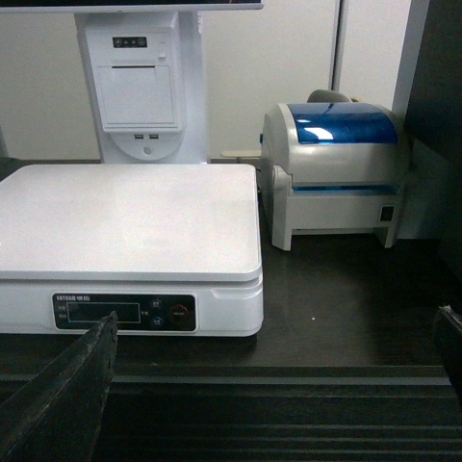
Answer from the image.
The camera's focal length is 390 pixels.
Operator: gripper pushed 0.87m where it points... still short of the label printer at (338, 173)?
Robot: No
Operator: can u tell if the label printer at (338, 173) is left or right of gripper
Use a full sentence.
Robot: From the hand's current position, the label printer at (338, 173) is to the right.
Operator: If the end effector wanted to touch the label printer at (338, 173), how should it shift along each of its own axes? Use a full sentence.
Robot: Using the gripper's own axes, the move from the fingertips to the label printer at (338, 173) is 0.115m right, 0.105m down and 0.392m forward.
